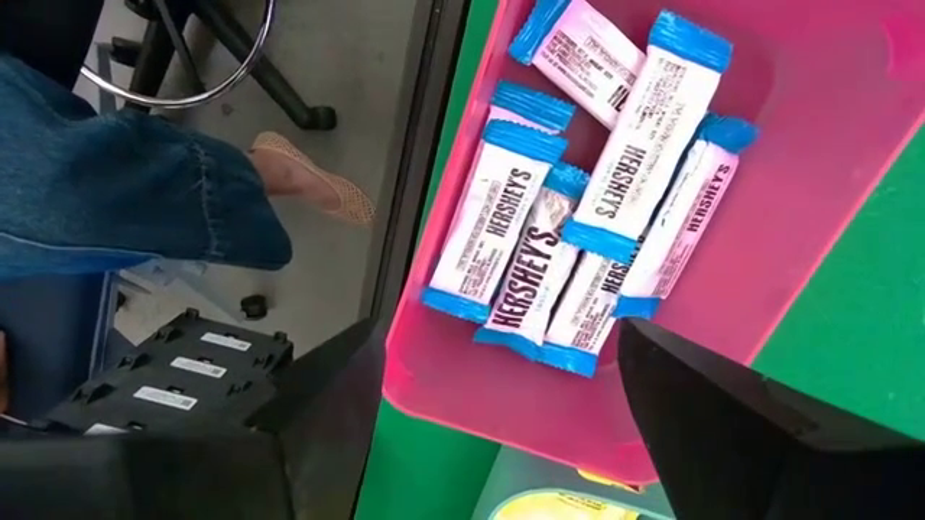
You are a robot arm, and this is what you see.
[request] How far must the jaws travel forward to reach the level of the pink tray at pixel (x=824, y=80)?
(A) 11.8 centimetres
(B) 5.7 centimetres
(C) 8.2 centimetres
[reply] C
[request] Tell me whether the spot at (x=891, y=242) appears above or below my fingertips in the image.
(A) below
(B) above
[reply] B
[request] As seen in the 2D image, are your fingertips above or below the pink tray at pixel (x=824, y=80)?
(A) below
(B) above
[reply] A
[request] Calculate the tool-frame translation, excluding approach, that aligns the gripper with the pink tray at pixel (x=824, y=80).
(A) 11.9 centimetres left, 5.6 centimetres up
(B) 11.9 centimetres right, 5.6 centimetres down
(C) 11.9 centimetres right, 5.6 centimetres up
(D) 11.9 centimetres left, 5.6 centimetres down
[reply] C
